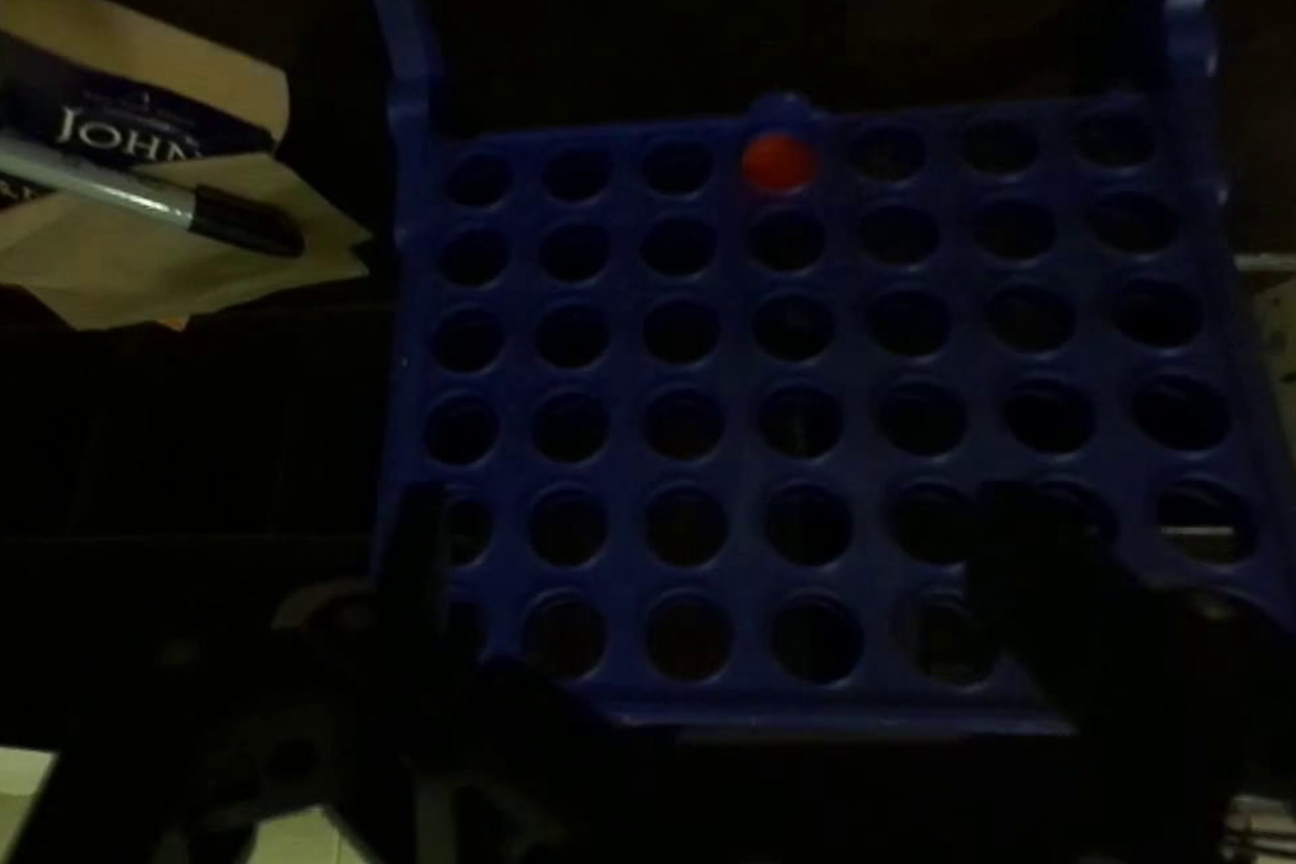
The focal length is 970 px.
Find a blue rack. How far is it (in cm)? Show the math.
Pixel: (730, 370)
Opposite edges: (394, 366), (1244, 312)
Apparent size = sqrt((1244 - 394)^2 + (366 - 312)^2) = 852 px
Actual size: about 25.0 cm
Distance from the camera = focal length * actual size / apparent size = 970 * 25.0 / 852 = 28.5 cm
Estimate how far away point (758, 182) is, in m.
0.32
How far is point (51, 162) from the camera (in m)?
0.39
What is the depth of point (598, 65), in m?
0.38
